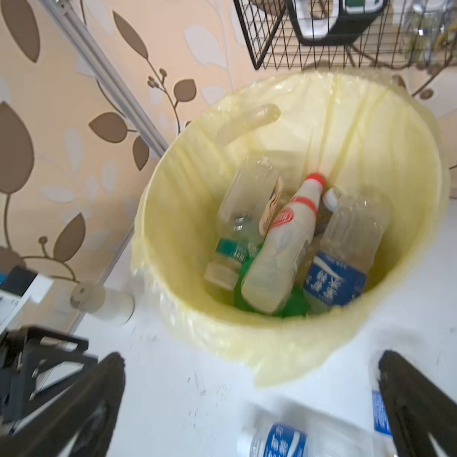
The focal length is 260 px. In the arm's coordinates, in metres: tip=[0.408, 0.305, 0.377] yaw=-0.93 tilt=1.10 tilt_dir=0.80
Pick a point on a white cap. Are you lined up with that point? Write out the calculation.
White cap: pixel (247, 435)
Going straight down, the gripper lands at: (324, 406)
Offset right in the picture ≈ -0.118 m
Offset up in the picture ≈ -0.034 m
Picture right, in the arm's axes = (cos(yaw), sin(yaw)) = (cos(-0.93), sin(-0.93)) = (0.598, -0.802)
Picture up, in the arm's axes = (-sin(yaw), cos(yaw)) = (0.802, 0.598)
Move = offset right × picture right + offset up × picture up = -0.118 × (0.598, -0.802) + (-0.034) × (0.802, 0.598) = (-0.098, 0.074) m
Goal = tip + move = (0.408, 0.305) + (-0.098, 0.074) = (0.310, 0.379) m
Length of the move = √((-0.098)² + 0.074²) = 0.123 m
Lined up (within 0.02 m)? 0.123 ≥ 0.02, so no
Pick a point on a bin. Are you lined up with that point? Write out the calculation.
Bin: pixel (341, 124)
Going straight down, the gripper lands at: (324, 406)
Offset right in the picture ≈ 0.077 m
Offset up in the picture ≈ 0.248 m
Picture right, in the arm's axes = (cos(yaw), sin(yaw)) = (cos(-0.93), sin(-0.93)) = (0.598, -0.802)
Picture up, in the arm's axes = (-sin(yaw), cos(yaw)) = (0.802, 0.598)
Move = offset right × picture right + offset up × picture up = 0.077 × (0.598, -0.802) + 0.248 × (0.802, 0.598) = (0.245, 0.087) m
Goal = tip + move = (0.408, 0.305) + (0.245, 0.087) = (0.653, 0.392) m
Length of the move = √(0.245² + 0.087²) = 0.260 m
Lined up (within 0.02 m)? 0.260 ≥ 0.02, so no
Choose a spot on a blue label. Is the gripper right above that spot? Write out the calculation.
Blue label: pixel (285, 441)
Going straight down, the gripper lands at: (324, 406)
Offset right in the picture ≈ -0.053 m
Offset up in the picture ≈ -0.037 m
Picture right, in the arm's axes = (cos(yaw), sin(yaw)) = (cos(-0.93), sin(-0.93)) = (0.598, -0.802)
Picture up, in the arm's axes = (-sin(yaw), cos(yaw)) = (0.802, 0.598)
Move = offset right × picture right + offset up × picture up = -0.053 × (0.598, -0.802) + (-0.037) × (0.802, 0.598) = (-0.061, 0.020) m
Goal = tip + move = (0.408, 0.305) + (-0.061, 0.020) = (0.347, 0.325) m
Length of the move = √((-0.061)² + 0.020²) = 0.064 m
Lined up (within 0.02 m)? 0.064 ≥ 0.02, so no
